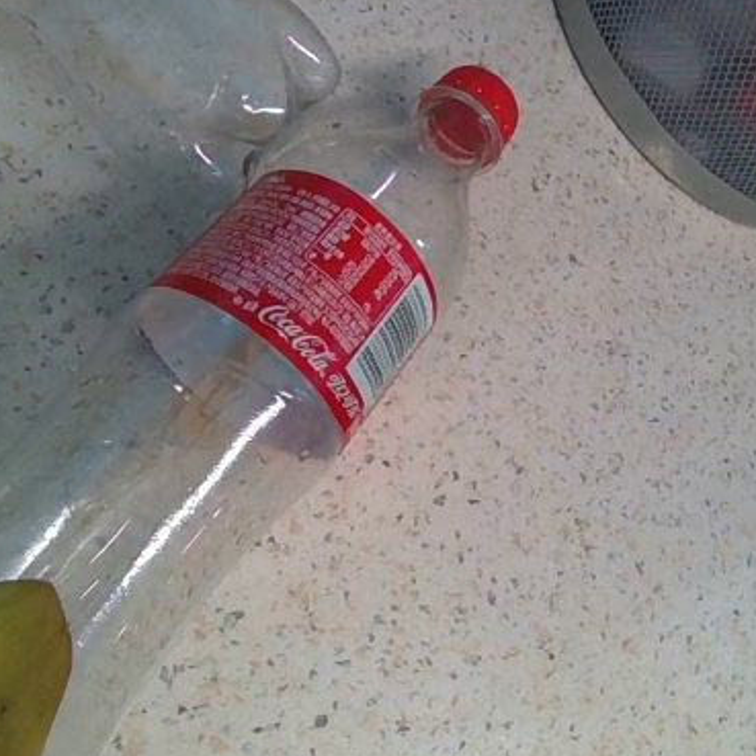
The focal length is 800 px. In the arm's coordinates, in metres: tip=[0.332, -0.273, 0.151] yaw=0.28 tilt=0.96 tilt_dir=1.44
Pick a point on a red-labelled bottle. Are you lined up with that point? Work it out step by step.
Red-labelled bottle: at (296, 285)
Spot straight below the gripper: (197, 640)
Gap right in the image ≈ -0.001 m
Gap up in the image ≈ 0.074 m
Image right, in the arm's axes = (cos(yaw), sin(yaw)) = (cos(0.28), sin(0.28)) = (0.961, 0.276)
Image up, in the arm's axes = (-sin(yaw), cos(yaw)) = (-0.276, 0.961)
Move = gap right × image right + gap up × image up = -0.001 × (0.961, 0.276) + 0.074 × (-0.276, 0.961) = (-0.021, 0.071) m
Target = tip + move = (0.332, -0.273) + (-0.021, 0.071) = (0.311, -0.202) m
Length of the move = √((-0.021)² + 0.071²) = 0.074 m
Lined up (within 0.02 m)? 0.074 ≥ 0.02, so no
